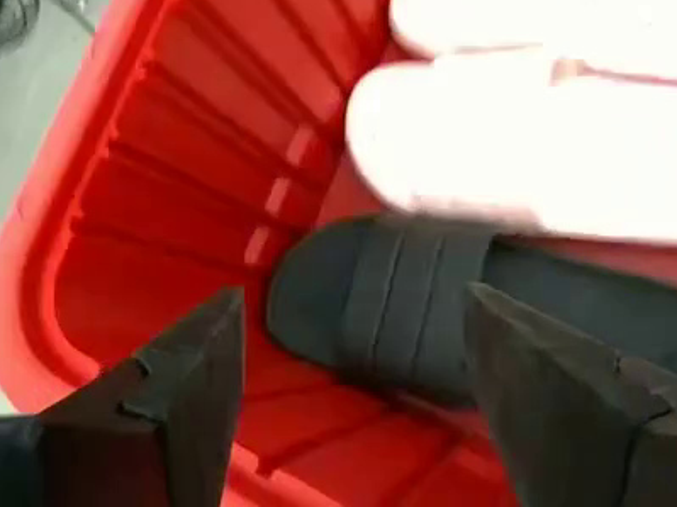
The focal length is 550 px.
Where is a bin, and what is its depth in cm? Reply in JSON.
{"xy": [190, 170], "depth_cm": 24.6}
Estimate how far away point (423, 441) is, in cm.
24.0
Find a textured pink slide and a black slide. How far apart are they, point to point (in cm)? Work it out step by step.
Textured pink slide: pixel (598, 158), depth ≈ 28.0 cm
Black slide: pixel (372, 278), depth ≈ 28.9 cm
Difference across the image ≈ 13.1 cm
Depth difference = 28.9 - 28.0 = 0.9 cm
Total distance = √(difference across the image² + depth difference²) = √(13.1² + 0.9²) = 13.1 cm
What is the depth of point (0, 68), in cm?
186.5
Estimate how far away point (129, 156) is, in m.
0.21
